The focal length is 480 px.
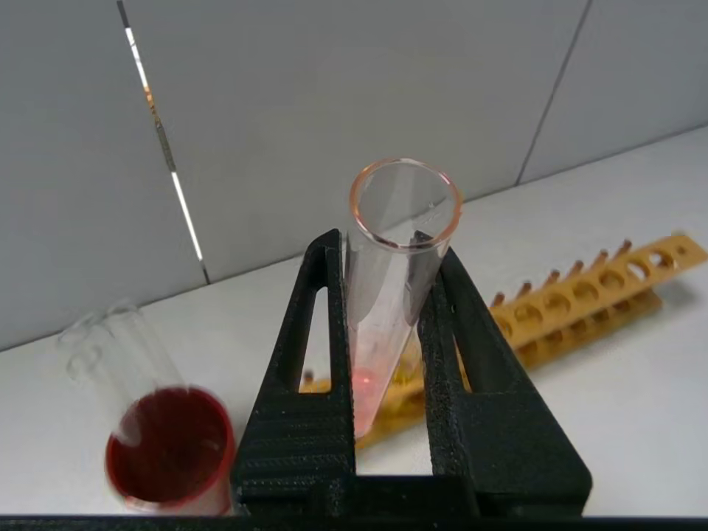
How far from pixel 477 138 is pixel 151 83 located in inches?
12.86

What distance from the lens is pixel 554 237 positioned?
55.3 cm

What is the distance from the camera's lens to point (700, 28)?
52.8cm

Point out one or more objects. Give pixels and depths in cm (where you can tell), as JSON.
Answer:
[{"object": "smooth glass tube", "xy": [389, 295]}, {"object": "cup", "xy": [170, 450], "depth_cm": 35.5}, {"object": "rack", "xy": [577, 310], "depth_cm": 38.9}]

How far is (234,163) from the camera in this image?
0.39m

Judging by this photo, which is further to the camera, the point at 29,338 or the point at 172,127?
the point at 29,338

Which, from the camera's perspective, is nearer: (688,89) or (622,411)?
(622,411)

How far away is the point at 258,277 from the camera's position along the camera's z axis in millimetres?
502

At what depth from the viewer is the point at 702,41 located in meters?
0.55

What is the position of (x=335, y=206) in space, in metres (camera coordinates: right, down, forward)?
(-0.020, -0.061, 0.488)

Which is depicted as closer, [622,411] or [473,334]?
[473,334]

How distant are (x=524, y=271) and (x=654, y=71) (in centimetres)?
27.9

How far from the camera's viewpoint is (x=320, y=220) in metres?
0.49

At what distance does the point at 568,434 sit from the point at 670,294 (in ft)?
0.69

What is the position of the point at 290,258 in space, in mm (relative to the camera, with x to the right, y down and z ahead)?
(-69, -8, 520)

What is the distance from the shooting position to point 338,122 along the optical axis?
40.8 cm

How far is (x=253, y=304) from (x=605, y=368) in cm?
34.3

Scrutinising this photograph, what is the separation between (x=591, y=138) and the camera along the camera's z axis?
595mm
